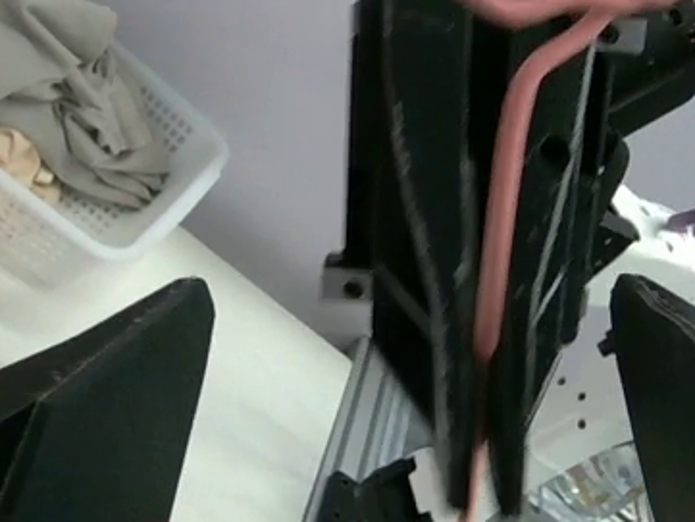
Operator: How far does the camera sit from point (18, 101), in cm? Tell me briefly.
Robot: Relative to the camera, point (18, 101) sits at a depth of 64.5 centimetres.
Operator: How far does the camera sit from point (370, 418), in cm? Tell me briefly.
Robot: Relative to the camera, point (370, 418) sits at a depth of 86.6 centimetres.
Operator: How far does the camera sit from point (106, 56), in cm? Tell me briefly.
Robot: Relative to the camera, point (106, 56) sits at a depth of 73.8 centimetres.
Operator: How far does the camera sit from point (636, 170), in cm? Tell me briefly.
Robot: Relative to the camera, point (636, 170) sits at a depth of 76.1 centimetres.
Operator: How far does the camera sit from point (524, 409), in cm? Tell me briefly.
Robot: Relative to the camera, point (524, 409) sits at a depth of 15.3 centimetres.
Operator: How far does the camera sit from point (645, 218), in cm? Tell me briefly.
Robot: Relative to the camera, point (645, 218) sits at a depth of 37.9 centimetres.
